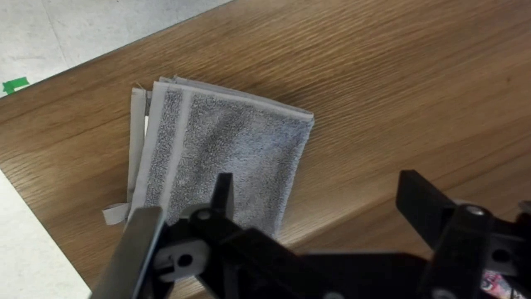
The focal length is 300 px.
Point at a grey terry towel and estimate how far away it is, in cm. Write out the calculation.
Position in the image: (222, 130)
Edge pixels: (144, 144), (293, 177)
Span in the image = √((293 − 144)² + (177 − 144)²) = 153 px
True span ≈ 15.7 cm
Distance from the camera = focal length × true span / span in the image = 300 × 15.7 / 153 = 30.8 cm
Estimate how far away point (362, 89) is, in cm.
34.3
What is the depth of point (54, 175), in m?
0.325
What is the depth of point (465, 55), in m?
0.348
